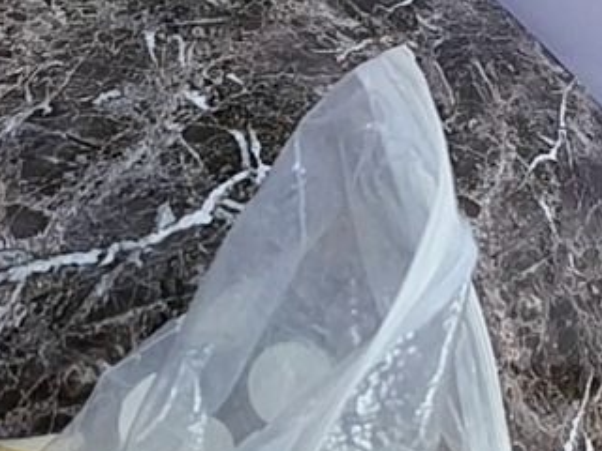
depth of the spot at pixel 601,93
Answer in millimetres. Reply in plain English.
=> Relative to the camera, the spot at pixel 601,93 sits at a depth of 625 millimetres.
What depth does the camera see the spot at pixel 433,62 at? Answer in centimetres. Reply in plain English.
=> In camera coordinates, the spot at pixel 433,62 has a depth of 44.3 centimetres.
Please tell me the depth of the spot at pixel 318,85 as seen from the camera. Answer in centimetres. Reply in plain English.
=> Relative to the camera, the spot at pixel 318,85 sits at a depth of 36.4 centimetres.
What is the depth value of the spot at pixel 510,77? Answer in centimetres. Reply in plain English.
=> The spot at pixel 510,77 is at a depth of 49.4 centimetres.
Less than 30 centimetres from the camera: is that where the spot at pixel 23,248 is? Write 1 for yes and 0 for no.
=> 1
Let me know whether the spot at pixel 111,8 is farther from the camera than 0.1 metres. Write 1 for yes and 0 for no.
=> 1
